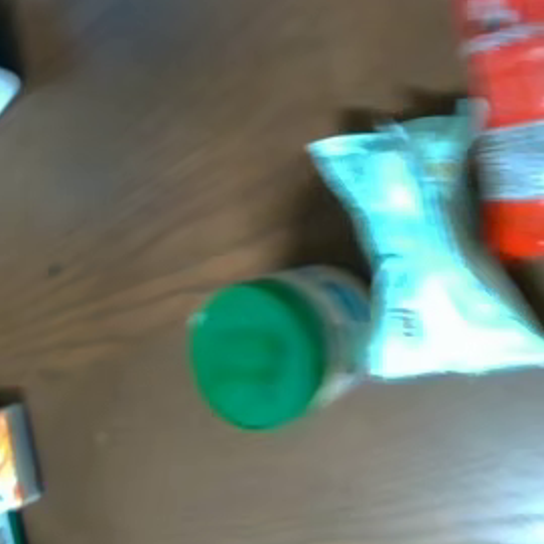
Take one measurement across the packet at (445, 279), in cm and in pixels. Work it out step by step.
Actual size ~ 11.7 cm
Endpoints: (404, 124), (470, 373)
Apparent size = sqrt((470 - 404)**2 + (373 - 124)**2) = 258 px
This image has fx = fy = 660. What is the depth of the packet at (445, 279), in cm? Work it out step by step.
Distance = focal length * actual size / apparent size = 660 * 11.7 / 258 = 29.9 cm
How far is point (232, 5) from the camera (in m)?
0.39
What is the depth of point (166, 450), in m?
0.44
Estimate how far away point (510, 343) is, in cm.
28.1
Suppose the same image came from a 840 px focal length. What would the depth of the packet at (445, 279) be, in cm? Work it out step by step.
Distance = focal length * actual size / apparent size = 840 * 11.7 / 258 = 38.1 cm
